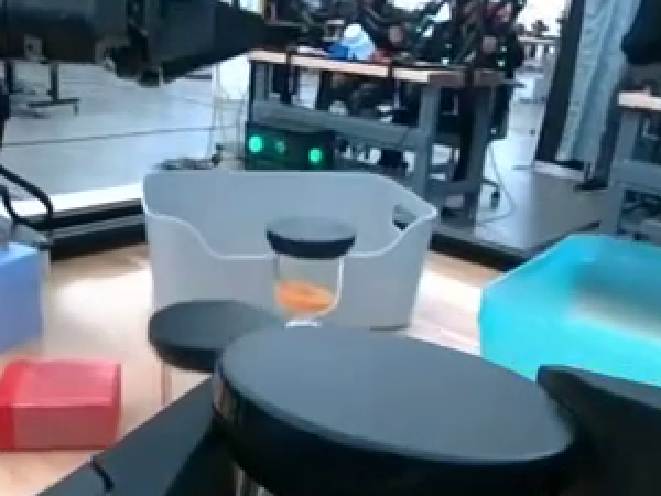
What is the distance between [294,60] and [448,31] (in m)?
0.802

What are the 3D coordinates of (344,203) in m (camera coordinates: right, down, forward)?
(0.012, -0.036, 0.597)

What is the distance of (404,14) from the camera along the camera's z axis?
3778mm

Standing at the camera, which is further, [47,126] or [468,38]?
[47,126]

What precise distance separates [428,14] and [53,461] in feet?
12.202

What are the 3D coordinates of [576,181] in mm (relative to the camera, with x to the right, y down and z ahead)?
(1743, -466, 5102)

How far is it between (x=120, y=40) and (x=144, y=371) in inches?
7.56

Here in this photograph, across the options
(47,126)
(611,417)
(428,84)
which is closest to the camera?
(611,417)

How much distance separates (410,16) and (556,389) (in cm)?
385.6

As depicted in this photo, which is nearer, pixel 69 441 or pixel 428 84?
pixel 69 441

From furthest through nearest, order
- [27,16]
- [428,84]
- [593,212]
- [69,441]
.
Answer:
[593,212] → [428,84] → [27,16] → [69,441]

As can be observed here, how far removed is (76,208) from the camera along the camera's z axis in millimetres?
657

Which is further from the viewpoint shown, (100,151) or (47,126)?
(47,126)

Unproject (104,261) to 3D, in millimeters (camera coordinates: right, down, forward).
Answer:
(-185, 11, 588)

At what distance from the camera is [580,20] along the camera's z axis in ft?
17.571

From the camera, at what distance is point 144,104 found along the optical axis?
590.6 cm

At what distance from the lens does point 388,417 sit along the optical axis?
80 millimetres

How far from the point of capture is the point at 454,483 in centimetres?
7.2

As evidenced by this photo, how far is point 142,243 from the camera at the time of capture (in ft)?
2.096

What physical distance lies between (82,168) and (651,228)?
3.143 m

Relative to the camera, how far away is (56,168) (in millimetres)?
4250

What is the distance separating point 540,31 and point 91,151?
3356 mm

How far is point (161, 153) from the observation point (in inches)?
187.71
